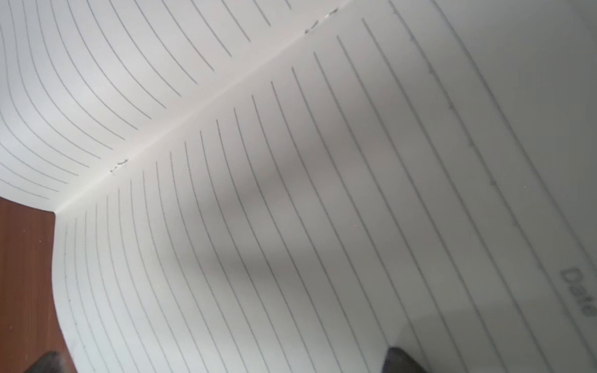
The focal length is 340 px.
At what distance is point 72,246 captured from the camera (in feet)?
0.547

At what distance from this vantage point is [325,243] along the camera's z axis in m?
0.110

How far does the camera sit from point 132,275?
0.468 ft

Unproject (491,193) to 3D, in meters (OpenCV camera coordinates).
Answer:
(0.045, 0.001, 0.095)

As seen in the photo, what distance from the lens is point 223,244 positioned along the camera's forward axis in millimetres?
125

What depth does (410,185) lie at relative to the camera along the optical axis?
102mm

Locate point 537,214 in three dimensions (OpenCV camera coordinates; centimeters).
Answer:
(5.2, 0.6, 9.1)

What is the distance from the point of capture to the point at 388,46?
0.350 ft

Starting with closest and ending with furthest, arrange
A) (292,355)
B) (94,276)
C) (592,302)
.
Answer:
1. (592,302)
2. (292,355)
3. (94,276)

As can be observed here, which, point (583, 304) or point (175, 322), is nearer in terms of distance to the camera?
point (583, 304)

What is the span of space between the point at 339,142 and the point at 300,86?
0.077 feet

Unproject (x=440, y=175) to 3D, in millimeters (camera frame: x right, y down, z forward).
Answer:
(35, -3, 99)

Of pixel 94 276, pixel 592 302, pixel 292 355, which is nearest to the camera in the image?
pixel 592 302

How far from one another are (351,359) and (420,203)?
0.151ft

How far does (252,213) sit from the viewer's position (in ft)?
0.397

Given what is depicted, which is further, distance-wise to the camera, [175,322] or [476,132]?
[175,322]

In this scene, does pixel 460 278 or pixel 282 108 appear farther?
pixel 282 108

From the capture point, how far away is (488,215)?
3.72 inches

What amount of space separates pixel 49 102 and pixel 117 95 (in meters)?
0.032

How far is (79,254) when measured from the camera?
0.163 meters

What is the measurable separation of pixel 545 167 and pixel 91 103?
15.3 centimetres

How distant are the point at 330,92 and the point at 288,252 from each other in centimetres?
5.0

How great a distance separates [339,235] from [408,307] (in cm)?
2.5
